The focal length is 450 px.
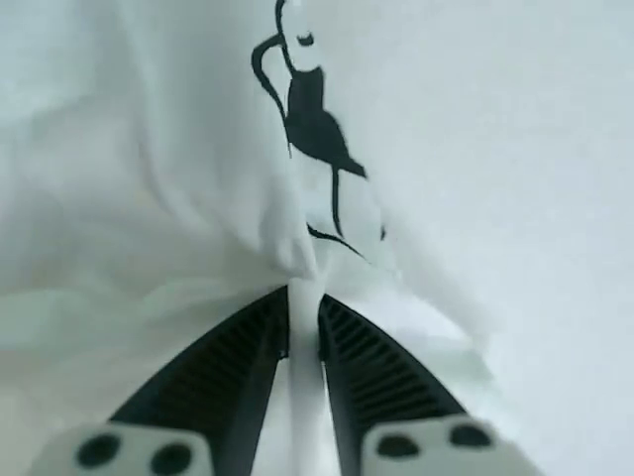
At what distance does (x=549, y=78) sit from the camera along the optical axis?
15.9cm

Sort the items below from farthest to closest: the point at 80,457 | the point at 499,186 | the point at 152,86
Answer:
the point at 499,186, the point at 152,86, the point at 80,457

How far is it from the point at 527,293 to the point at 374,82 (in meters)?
0.097

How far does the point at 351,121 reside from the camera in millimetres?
150

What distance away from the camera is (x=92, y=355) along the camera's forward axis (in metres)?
0.142

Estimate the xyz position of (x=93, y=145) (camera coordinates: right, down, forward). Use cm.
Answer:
(-6.9, -2.8, 13.4)

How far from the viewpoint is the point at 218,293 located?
144 millimetres

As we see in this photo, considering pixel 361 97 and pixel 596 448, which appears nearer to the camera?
pixel 361 97

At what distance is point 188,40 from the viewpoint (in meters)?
0.135

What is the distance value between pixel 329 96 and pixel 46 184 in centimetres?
9.0

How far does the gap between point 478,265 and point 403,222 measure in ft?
0.111

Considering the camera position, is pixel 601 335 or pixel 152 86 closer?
pixel 152 86

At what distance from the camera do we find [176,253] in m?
0.141

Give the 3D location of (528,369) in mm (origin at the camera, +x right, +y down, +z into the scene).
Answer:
(79, 51, 176)

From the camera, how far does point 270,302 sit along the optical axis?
0.127 m

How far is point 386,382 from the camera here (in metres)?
0.096

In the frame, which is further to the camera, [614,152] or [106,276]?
[614,152]

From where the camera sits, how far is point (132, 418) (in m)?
0.083

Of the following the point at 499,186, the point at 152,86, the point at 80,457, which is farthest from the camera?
the point at 499,186

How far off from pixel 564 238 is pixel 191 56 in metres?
0.146

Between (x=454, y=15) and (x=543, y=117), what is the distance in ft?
0.158

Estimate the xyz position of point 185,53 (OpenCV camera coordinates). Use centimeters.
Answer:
(-4.2, -5.6, 13.6)

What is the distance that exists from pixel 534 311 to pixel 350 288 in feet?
0.254
